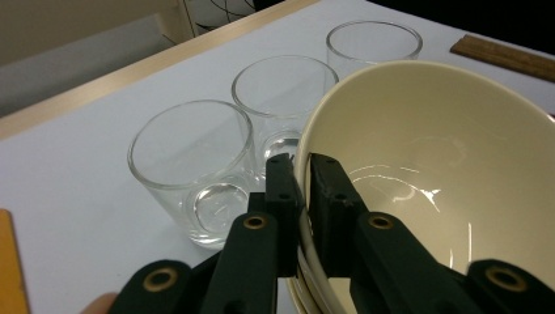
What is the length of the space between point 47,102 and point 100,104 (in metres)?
0.114

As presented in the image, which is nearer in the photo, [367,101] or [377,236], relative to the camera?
[377,236]

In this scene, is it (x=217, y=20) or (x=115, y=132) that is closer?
(x=115, y=132)

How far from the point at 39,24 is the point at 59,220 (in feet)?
4.661

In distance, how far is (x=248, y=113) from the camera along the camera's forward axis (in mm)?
179

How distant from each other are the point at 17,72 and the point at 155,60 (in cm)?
210.6

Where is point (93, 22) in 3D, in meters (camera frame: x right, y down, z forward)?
(-0.866, -0.638, 1.330)

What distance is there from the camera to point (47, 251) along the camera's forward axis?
0.220 meters

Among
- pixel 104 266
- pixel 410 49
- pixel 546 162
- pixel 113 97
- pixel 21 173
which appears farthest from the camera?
pixel 113 97

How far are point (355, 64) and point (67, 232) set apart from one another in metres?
0.265

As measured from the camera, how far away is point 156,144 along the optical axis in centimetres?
18.2

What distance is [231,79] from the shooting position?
0.362m

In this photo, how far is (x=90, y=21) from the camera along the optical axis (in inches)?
51.90

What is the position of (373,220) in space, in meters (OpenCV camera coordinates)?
(0.024, 0.015, 0.069)

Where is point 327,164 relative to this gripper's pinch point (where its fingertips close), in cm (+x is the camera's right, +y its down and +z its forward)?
(0.8, -0.5, -1.7)

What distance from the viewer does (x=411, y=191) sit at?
0.554ft

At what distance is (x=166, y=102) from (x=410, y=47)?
26.5cm

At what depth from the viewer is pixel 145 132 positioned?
0.176 metres

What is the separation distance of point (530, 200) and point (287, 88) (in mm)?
167

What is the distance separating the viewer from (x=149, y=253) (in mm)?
212

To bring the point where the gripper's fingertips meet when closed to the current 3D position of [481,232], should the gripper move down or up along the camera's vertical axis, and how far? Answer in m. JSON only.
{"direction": "down", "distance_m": 0.033}

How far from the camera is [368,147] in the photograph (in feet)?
0.546

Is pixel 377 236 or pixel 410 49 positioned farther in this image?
pixel 410 49

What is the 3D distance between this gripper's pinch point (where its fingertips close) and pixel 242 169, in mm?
57

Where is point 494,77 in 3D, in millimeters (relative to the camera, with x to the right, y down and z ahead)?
(248, -91, 321)

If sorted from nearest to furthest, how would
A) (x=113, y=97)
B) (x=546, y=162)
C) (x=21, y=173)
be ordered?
1. (x=546, y=162)
2. (x=21, y=173)
3. (x=113, y=97)

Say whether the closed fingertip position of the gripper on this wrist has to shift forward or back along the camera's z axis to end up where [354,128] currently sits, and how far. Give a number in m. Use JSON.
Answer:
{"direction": "forward", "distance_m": 0.043}
